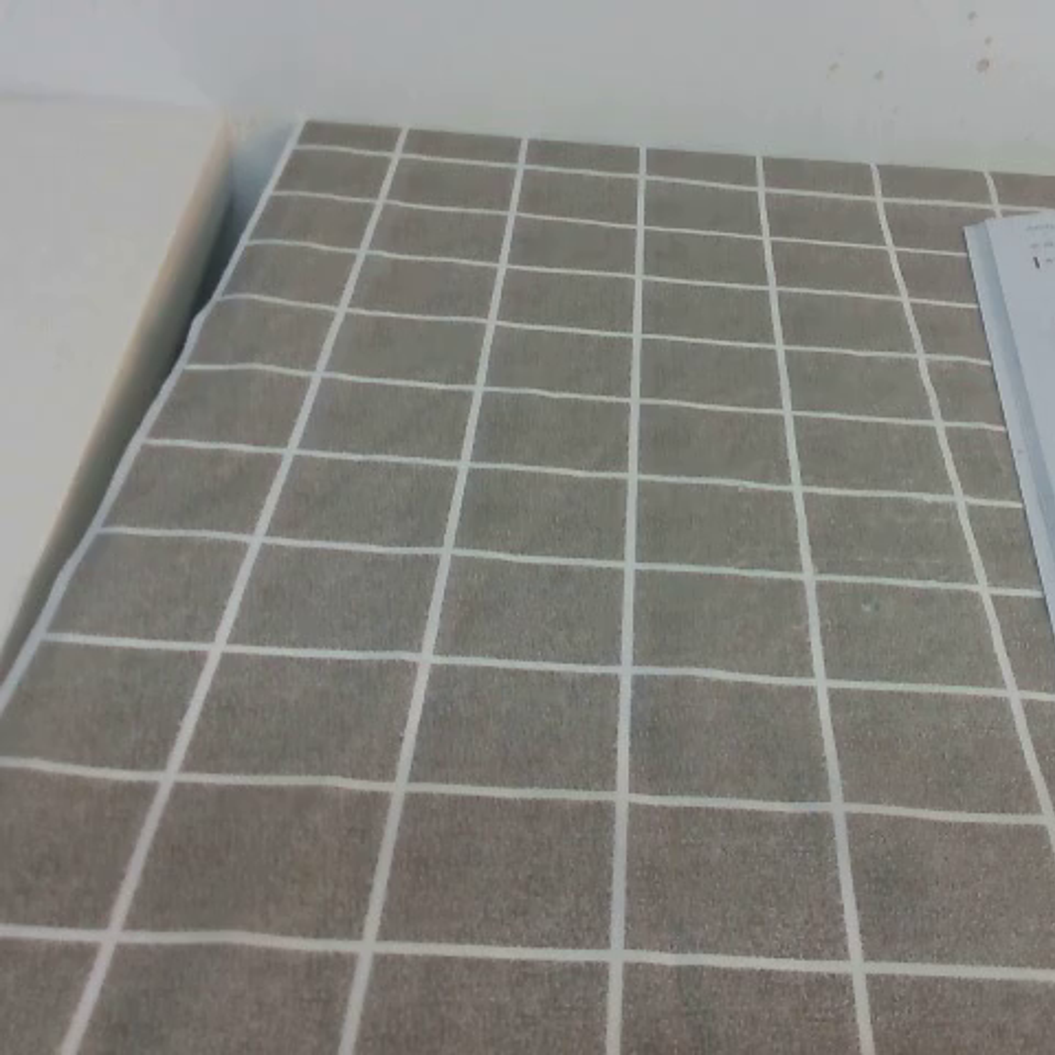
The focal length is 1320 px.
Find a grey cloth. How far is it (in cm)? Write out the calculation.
Position in the image: (548, 618)
Edge pixels: (67, 589), (1038, 589)
Apparent span = 1038 - 67 = 971 px
Actual span ≈ 26.7 cm
Depth = focal length × actual span / apparent span = 1320 × 26.7 / 971 = 36.3 cm
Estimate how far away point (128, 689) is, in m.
0.324
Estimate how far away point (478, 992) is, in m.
0.272
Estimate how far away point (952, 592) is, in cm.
38.6
